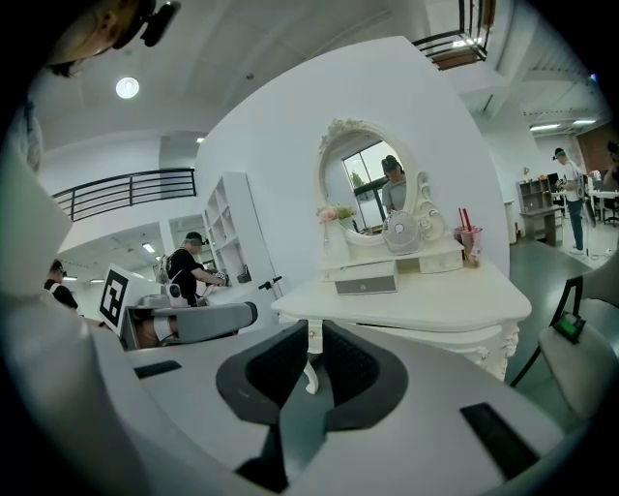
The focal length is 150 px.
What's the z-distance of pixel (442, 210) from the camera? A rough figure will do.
around 50 centimeters
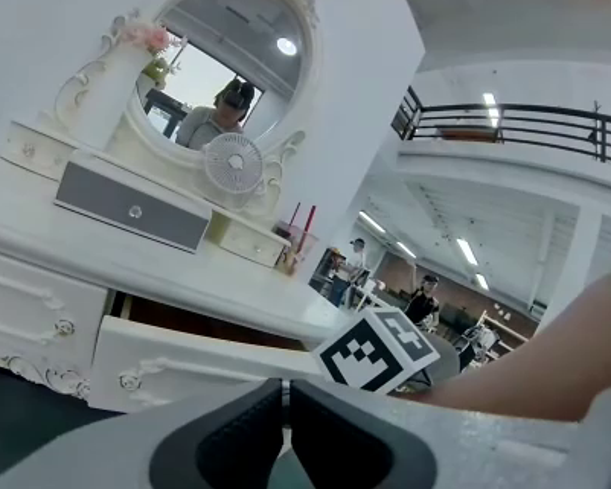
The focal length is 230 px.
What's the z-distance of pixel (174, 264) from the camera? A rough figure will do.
around 30 centimeters
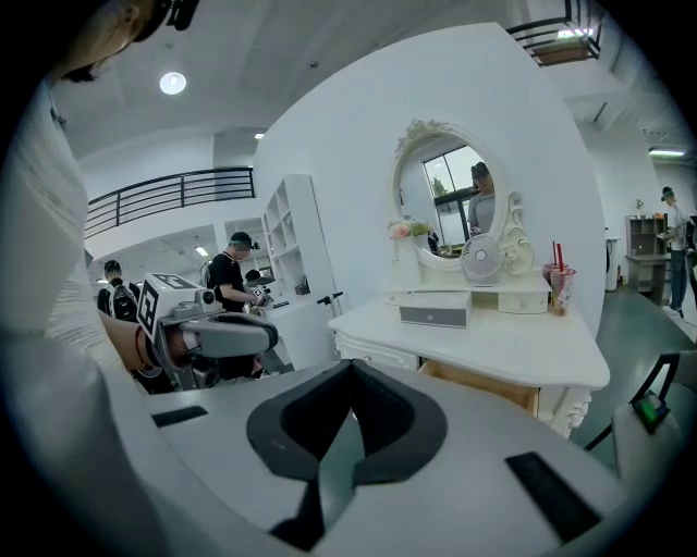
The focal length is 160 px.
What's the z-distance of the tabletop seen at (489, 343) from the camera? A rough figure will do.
around 35 centimeters
